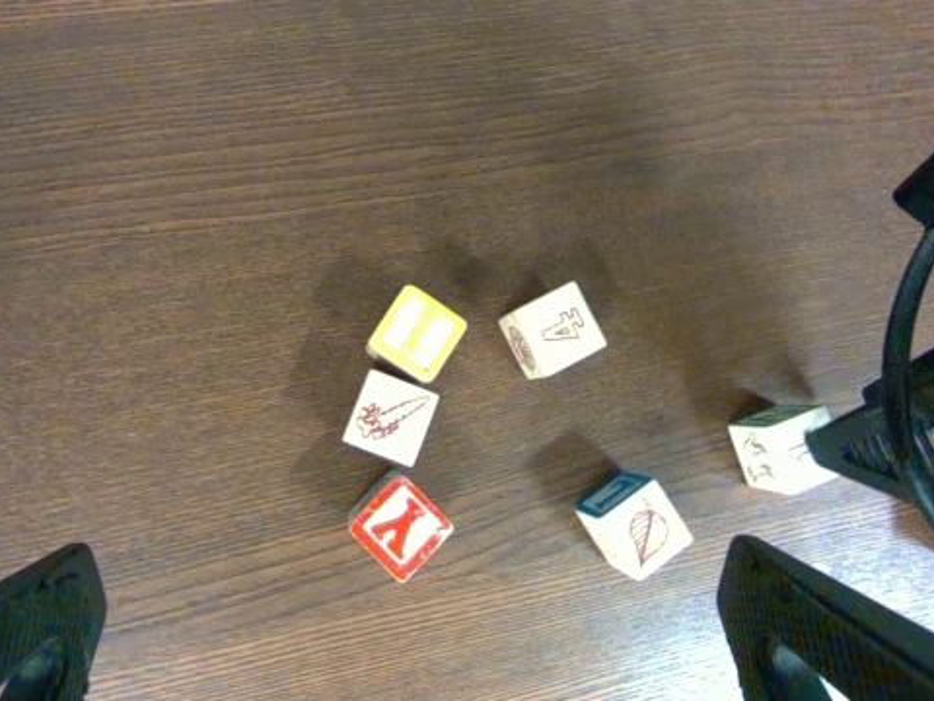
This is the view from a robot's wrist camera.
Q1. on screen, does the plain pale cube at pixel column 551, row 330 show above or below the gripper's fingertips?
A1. The plain pale cube at pixel column 551, row 330 appears above the gripper's fingertips in the image.

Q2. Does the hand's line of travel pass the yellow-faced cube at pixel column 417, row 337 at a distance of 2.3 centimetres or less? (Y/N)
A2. N

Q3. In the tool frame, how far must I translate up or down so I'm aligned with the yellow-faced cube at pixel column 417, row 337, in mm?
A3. Move 34 millimetres down.

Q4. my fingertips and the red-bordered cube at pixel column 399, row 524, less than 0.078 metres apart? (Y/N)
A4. N

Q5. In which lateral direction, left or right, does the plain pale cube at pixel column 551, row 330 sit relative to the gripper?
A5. Right, that's it.

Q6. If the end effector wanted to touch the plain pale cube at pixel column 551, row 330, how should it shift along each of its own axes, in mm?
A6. You'd move 55 millimetres right, 34 millimetres down and 166 millimetres forward.

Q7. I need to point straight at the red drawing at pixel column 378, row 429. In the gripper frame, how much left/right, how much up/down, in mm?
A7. The sideways and vertical offset from the gripper's axis to the red drawing at pixel column 378, row 429 is 15 millimetres left and 64 millimetres down.

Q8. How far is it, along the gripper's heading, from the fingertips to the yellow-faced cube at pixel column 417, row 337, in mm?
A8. Approx. 158 millimetres.

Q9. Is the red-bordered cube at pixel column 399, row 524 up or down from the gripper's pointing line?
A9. The gripper should go down.

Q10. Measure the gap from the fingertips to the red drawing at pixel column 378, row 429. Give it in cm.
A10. 15 centimetres in a straight line.

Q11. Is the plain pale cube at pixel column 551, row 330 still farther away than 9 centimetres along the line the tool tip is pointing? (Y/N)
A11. Y

